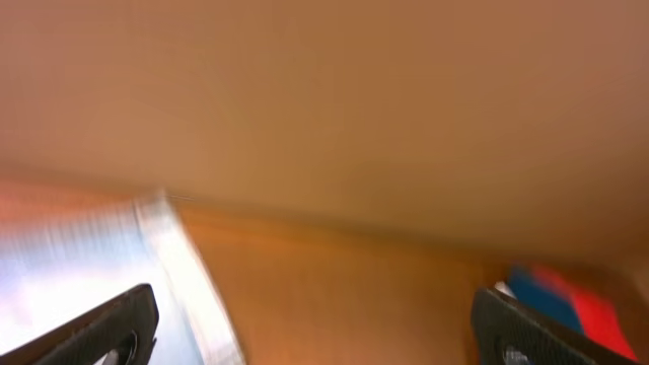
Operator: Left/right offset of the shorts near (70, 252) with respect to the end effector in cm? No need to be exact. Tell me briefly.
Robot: My estimate is 24 cm to the left.
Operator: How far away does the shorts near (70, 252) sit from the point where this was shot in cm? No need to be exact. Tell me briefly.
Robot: Approximately 31 cm.
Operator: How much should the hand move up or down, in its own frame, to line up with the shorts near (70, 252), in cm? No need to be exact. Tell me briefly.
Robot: Go 12 cm down.
